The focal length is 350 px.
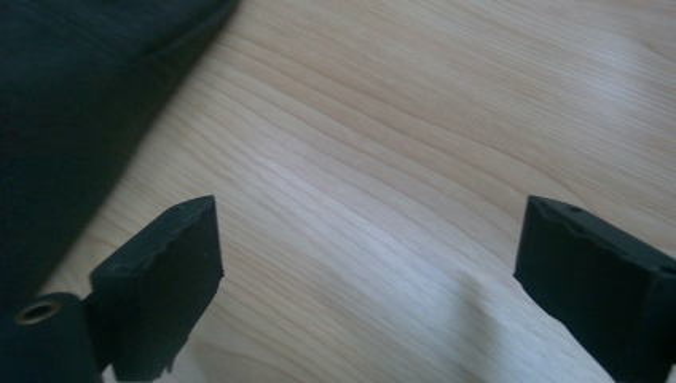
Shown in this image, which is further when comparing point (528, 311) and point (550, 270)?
point (528, 311)

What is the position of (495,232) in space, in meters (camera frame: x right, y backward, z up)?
(0.061, -0.133, -0.016)

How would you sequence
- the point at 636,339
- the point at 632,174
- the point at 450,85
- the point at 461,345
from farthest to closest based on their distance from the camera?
1. the point at 450,85
2. the point at 632,174
3. the point at 461,345
4. the point at 636,339

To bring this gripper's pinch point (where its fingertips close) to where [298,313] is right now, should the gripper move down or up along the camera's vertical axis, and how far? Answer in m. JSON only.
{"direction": "down", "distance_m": 0.038}

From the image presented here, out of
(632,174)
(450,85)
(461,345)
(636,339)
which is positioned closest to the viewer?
(636,339)

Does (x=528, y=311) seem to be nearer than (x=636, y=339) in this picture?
No

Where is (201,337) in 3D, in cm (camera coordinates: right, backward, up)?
(-4.9, -12.5, -5.3)

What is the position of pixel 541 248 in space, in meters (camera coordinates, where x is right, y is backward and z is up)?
(0.050, -0.084, -0.014)

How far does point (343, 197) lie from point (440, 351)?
68 mm

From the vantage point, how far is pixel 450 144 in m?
0.154

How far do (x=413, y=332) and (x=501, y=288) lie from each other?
1.40 inches

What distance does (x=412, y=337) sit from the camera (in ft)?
0.388

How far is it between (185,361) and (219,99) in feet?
0.408

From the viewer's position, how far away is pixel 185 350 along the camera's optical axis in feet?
0.404

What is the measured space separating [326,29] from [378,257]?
0.459ft

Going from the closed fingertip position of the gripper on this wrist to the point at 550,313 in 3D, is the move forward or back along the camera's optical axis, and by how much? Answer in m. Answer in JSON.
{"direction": "back", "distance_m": 0.030}

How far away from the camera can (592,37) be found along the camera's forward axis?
0.178 meters

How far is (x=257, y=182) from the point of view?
0.507 ft

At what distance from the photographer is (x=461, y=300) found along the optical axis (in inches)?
4.82

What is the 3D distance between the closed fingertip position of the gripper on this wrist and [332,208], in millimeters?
34

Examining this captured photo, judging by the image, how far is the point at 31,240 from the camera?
13.0cm

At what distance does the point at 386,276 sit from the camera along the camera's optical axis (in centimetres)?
12.9

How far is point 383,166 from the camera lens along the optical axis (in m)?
0.152

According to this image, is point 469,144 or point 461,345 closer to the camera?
point 461,345

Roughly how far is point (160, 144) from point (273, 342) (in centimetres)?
11.2

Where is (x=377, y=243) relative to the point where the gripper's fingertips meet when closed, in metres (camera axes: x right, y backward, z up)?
(0.007, -0.023, -0.014)
